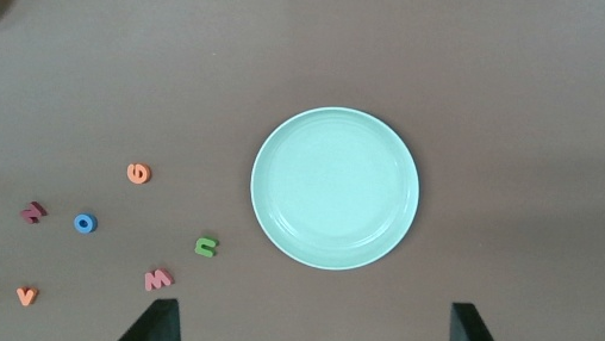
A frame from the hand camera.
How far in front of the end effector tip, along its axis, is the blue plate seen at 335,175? 39.8cm
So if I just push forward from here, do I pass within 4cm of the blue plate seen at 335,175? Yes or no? yes
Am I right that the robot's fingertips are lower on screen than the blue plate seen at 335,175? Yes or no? yes
